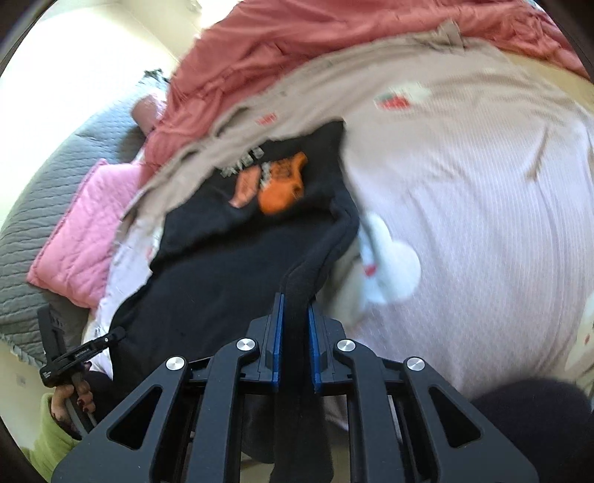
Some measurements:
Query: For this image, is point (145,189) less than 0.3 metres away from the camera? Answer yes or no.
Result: no
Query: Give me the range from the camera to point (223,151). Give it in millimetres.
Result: The camera is 494 millimetres from point (223,151).
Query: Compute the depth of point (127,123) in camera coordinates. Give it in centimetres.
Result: Somewhere near 97.5 centimetres.
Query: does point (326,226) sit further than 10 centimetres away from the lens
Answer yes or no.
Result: yes
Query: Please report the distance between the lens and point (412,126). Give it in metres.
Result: Maybe 0.234 metres.
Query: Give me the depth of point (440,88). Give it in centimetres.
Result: Roughly 23.2 centimetres from the viewpoint.
